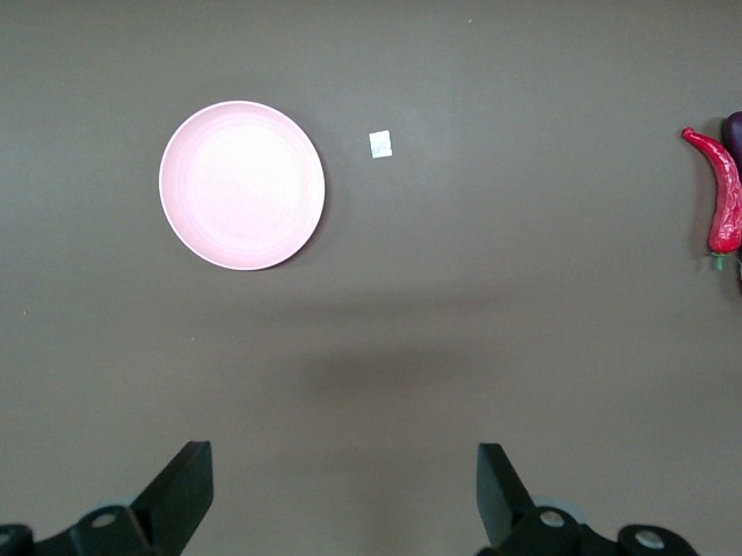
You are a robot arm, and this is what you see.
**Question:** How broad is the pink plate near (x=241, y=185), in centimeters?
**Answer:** approximately 20 centimeters

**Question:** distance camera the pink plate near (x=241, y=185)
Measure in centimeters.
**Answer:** approximately 55 centimeters

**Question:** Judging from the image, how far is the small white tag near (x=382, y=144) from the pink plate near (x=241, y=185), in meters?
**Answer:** approximately 0.18 meters

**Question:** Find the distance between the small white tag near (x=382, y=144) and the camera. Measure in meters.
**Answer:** approximately 0.55 meters

